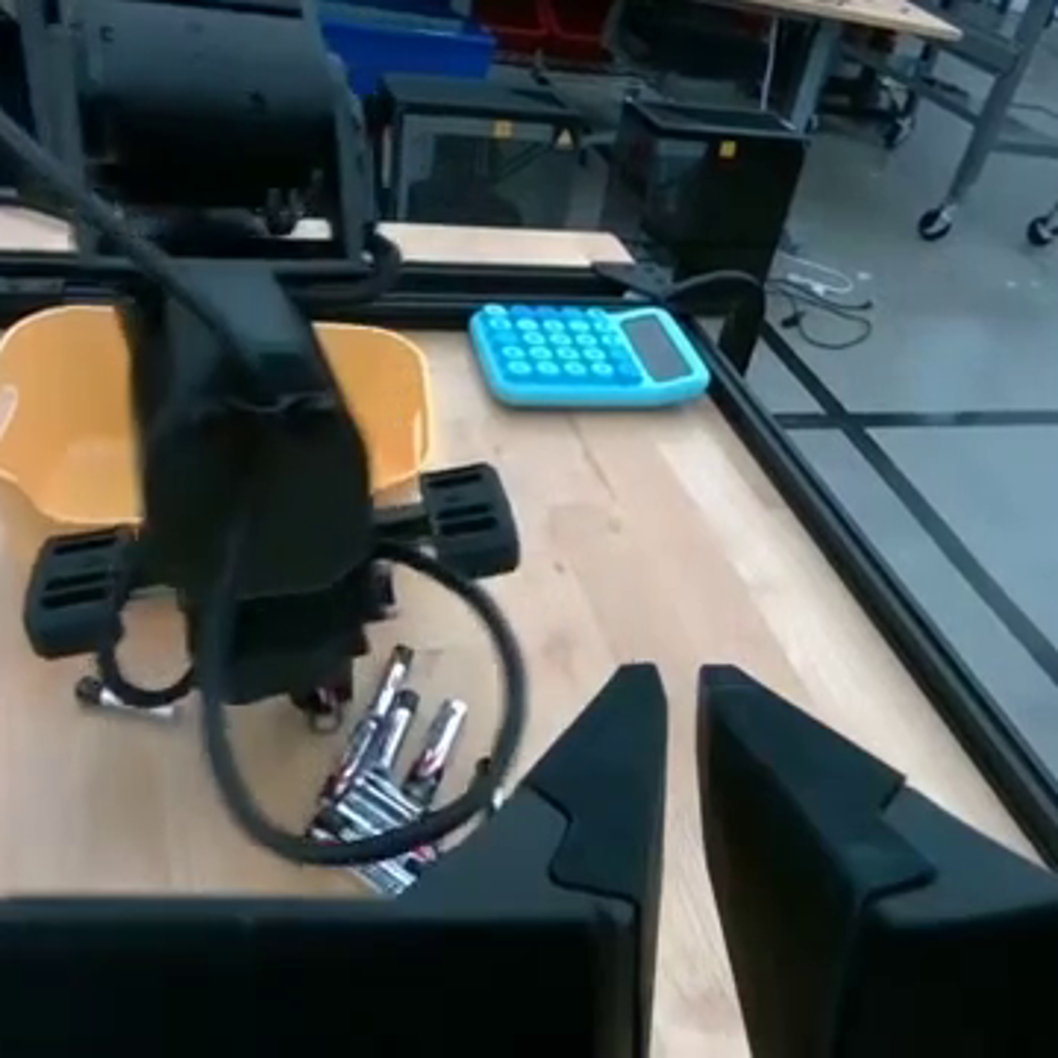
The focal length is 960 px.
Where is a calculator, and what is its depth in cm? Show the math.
Position in the image: (568, 357)
Edge pixels: (477, 357), (697, 357)
Size in the image = 697 - 477 = 220 px
Actual size ≈ 15.9 cm
Distance = focal length · actual size / size in the image = 960 · 15.9 / 220 = 69.4 cm
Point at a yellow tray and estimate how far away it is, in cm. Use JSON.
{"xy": [45, 421], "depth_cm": 48.2}
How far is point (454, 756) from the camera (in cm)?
41.3
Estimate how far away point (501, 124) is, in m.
2.289
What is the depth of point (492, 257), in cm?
79.2
